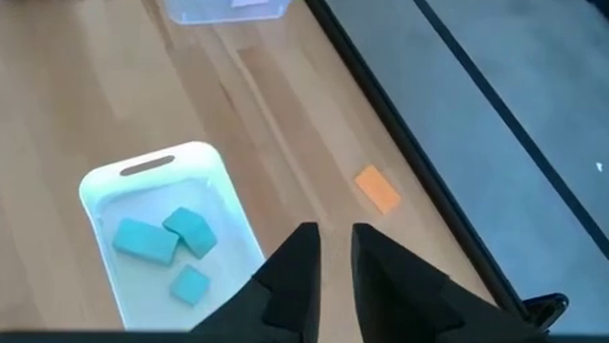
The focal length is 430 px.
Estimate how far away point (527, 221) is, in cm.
171.4
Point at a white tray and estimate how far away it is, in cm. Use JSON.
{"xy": [187, 183], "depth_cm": 50.9}
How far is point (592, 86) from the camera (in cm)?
216.9
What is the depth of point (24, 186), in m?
0.471
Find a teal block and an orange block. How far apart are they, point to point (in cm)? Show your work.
Teal block: at (189, 285), depth ≈ 43.8 cm
Orange block: at (372, 183), depth ≈ 57.4 cm
Offset across the image ≈ 23.8 cm
Depth offset = 57.4 - 43.8 = 13.6 cm
Straight-line distance = √(offset across the image² + depth offset²) = √(23.8² + 13.6²) = 27.4 cm
